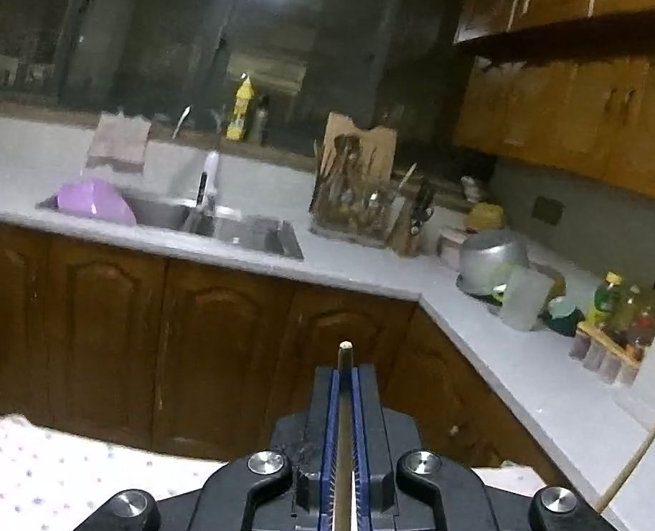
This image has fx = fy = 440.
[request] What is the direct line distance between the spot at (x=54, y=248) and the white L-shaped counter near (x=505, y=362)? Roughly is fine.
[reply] About 4 ft.
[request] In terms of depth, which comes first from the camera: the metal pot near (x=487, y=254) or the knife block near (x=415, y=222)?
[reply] The metal pot.
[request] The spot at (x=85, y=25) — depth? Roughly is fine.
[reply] About 5 ft.
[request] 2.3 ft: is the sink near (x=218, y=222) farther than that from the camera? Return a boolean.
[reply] True
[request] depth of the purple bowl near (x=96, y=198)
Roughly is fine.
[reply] About 4 ft.
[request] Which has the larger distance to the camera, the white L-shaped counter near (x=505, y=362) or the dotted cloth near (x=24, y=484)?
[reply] The white L-shaped counter.
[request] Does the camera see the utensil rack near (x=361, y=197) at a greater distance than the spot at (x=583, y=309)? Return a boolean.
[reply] True
